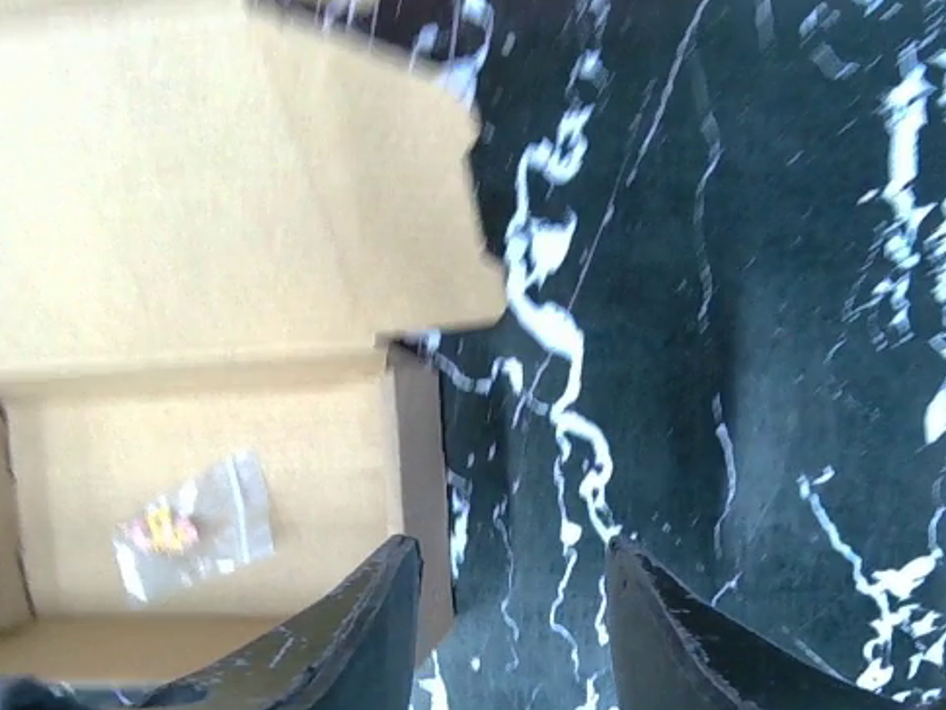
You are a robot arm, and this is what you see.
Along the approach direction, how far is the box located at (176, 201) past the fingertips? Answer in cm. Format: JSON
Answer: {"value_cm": 9.2}
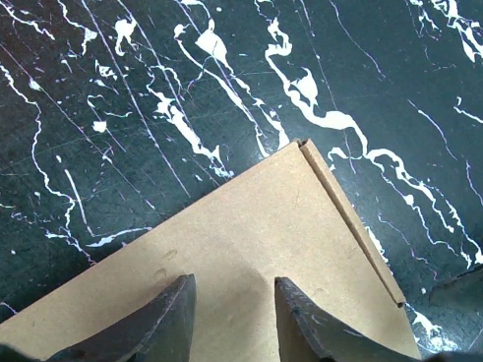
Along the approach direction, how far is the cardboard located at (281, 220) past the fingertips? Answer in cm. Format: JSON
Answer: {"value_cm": 3.1}
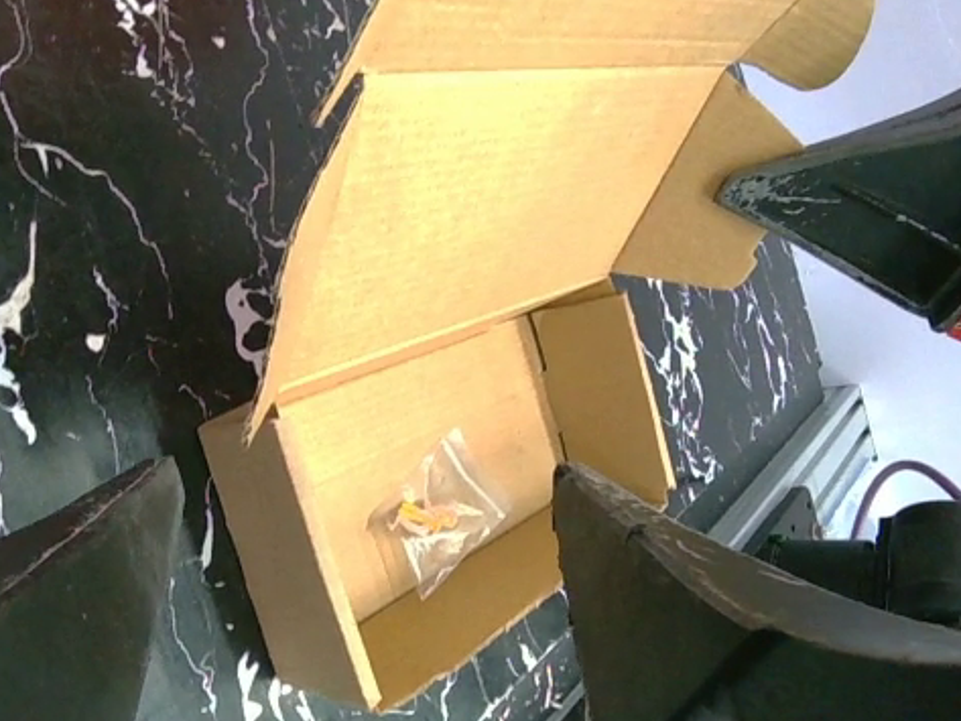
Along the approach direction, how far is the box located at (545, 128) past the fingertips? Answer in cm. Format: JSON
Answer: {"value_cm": 11.7}
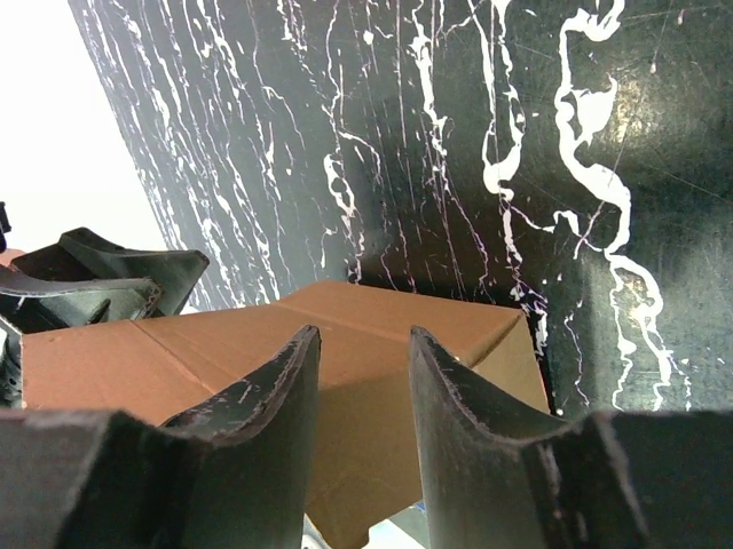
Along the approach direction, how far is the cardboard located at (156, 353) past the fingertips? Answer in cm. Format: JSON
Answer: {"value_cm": 2.5}
